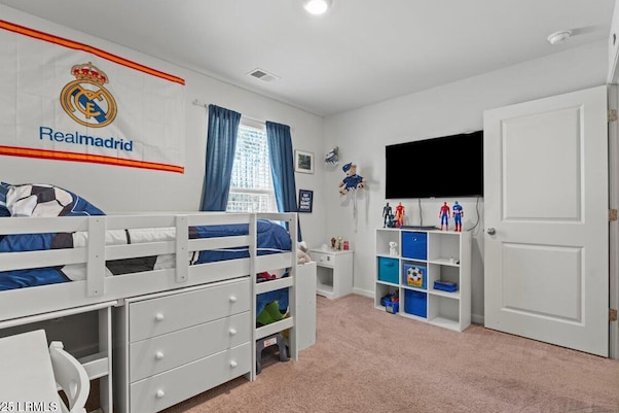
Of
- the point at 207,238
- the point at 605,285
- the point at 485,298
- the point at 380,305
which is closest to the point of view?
the point at 207,238

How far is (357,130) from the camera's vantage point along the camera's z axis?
416 centimetres

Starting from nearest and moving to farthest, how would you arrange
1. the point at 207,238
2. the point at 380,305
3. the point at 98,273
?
the point at 98,273 < the point at 207,238 < the point at 380,305

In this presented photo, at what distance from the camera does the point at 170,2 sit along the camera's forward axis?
2039mm

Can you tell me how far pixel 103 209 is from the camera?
2.46m

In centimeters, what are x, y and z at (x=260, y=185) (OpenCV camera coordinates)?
(-58, -24, 367)

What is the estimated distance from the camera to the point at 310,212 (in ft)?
14.0

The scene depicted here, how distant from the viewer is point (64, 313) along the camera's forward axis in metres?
1.39

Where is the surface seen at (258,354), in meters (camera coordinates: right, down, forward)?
(-0.36, 1.04, 2.18)

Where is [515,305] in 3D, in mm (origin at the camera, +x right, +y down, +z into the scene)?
(1823, 874, 2804)

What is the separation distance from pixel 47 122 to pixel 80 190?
0.51 meters

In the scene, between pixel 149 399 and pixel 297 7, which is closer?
pixel 149 399

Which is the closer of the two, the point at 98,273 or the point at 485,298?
the point at 98,273

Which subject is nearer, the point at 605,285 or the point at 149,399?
the point at 149,399

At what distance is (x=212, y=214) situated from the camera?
6.17 ft

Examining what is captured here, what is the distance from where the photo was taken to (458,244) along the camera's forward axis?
3.24 m

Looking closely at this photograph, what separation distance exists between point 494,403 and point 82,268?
7.65ft

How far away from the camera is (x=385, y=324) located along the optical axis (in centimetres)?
305

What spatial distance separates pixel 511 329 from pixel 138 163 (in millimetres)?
3567

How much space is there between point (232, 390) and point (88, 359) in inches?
32.9

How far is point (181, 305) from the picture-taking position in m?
1.75

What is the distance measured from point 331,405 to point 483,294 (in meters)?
2.07

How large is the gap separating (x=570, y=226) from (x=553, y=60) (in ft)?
4.76
